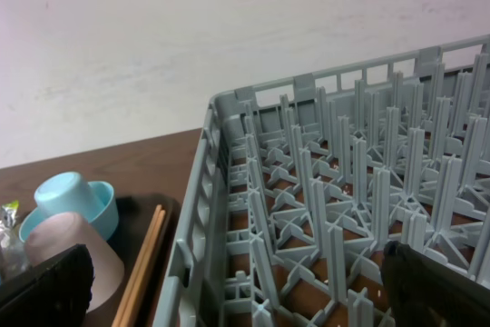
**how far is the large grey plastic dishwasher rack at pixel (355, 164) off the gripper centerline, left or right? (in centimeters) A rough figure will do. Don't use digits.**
Thirteen centimetres right

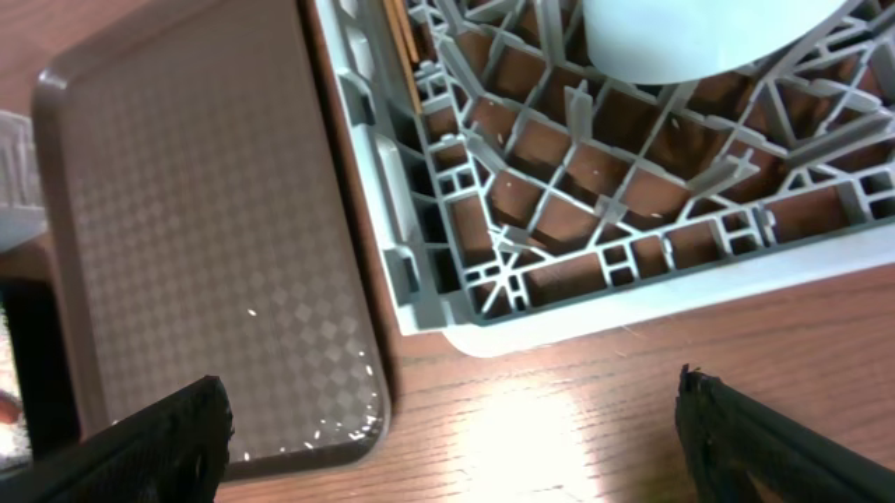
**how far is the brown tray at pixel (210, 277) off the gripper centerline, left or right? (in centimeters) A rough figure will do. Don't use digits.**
Twenty centimetres left

